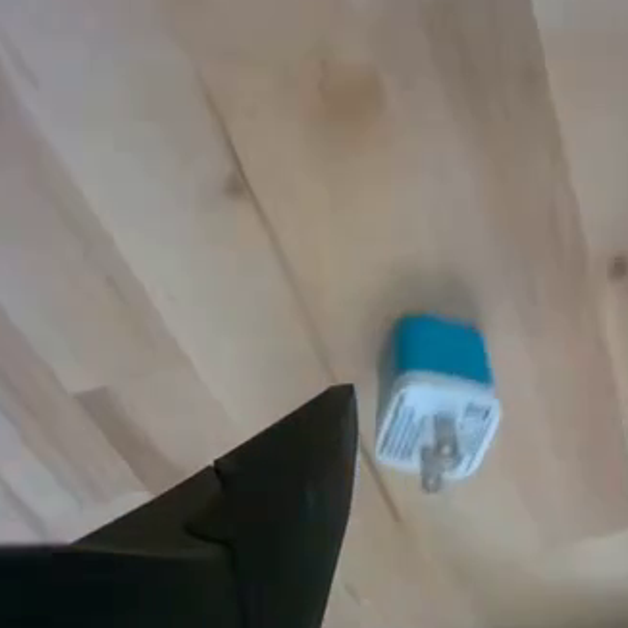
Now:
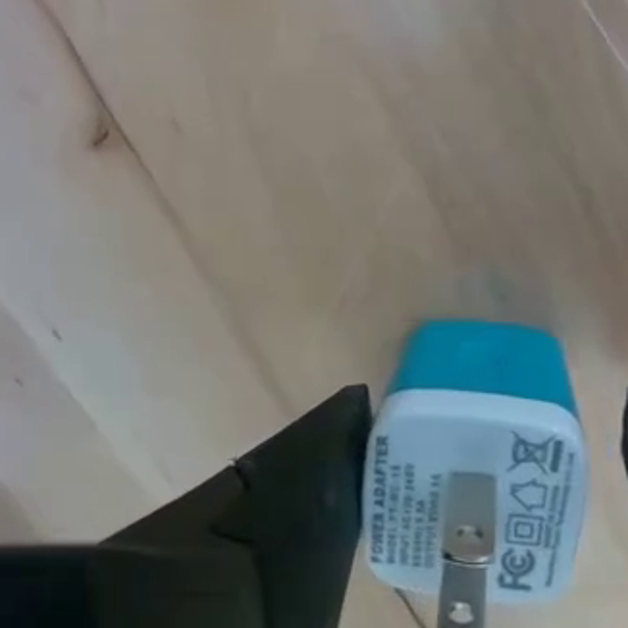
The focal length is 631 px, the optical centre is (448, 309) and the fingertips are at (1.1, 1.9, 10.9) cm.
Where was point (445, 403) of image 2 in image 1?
[433, 379]
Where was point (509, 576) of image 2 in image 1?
[452, 466]
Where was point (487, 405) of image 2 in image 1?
[454, 382]
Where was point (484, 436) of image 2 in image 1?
[452, 399]
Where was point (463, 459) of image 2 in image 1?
[439, 410]
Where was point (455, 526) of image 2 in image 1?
[430, 443]
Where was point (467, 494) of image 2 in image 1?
[439, 427]
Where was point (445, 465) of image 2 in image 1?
[430, 411]
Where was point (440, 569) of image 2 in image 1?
[420, 462]
